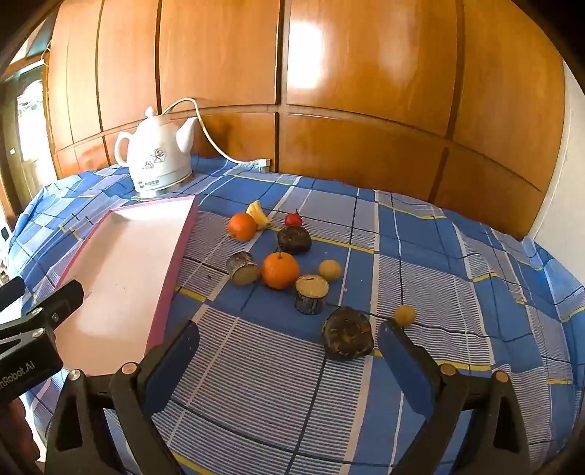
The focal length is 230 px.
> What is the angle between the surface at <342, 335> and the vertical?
~75 degrees.
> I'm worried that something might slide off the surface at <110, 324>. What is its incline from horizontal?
~1 degree.
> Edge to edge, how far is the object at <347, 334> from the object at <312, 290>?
~2.0 cm.
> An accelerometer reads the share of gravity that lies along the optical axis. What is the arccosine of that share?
~53 degrees.
